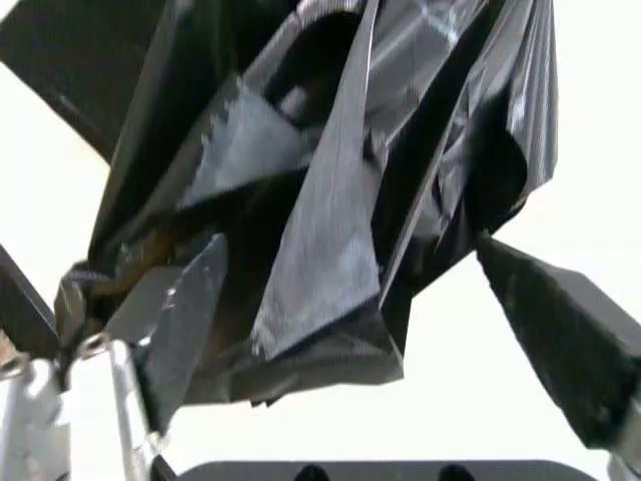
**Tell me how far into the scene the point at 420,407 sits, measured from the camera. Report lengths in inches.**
13 inches

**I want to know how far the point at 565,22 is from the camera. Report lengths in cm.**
24 centimetres

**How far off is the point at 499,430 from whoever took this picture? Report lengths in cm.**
32 centimetres

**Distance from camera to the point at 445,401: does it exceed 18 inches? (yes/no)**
No

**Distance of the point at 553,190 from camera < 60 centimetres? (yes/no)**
Yes

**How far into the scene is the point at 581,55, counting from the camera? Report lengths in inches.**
10 inches

